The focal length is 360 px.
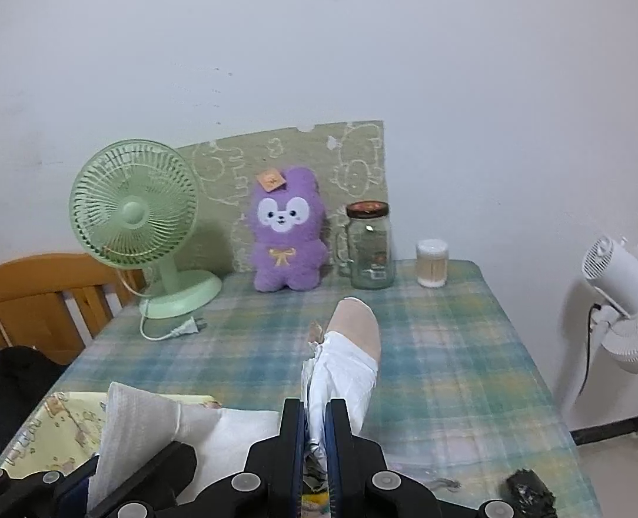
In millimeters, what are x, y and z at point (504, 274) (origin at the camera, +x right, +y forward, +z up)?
(396, 709, -20)

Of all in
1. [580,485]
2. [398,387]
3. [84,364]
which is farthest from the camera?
[84,364]

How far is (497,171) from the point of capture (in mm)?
635

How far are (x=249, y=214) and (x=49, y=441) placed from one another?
498 millimetres

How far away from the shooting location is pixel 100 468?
87mm

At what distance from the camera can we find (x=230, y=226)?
725 mm

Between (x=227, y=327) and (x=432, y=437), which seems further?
(x=227, y=327)

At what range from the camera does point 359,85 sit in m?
0.604

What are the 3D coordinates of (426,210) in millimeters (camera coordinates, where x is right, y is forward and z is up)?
(206, 679, 97)

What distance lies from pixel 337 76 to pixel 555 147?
1.466 feet

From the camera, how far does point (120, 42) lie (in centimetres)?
57.6

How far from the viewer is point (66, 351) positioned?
2.868 ft

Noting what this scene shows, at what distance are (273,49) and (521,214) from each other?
1.870 ft

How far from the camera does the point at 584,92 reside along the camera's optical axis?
0.541 meters

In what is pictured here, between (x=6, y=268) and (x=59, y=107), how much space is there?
1.675 ft

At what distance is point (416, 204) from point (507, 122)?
0.252m

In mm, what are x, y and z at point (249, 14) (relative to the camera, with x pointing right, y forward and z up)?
(-122, 559, 466)

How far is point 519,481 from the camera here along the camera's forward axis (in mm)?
207

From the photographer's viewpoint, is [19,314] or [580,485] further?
[19,314]

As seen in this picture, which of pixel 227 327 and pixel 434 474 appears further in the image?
pixel 227 327

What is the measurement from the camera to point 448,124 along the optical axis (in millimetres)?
614

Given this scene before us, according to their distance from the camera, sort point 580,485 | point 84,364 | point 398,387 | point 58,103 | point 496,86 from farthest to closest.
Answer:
1. point 58,103
2. point 496,86
3. point 84,364
4. point 398,387
5. point 580,485

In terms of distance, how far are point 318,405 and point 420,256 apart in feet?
1.659
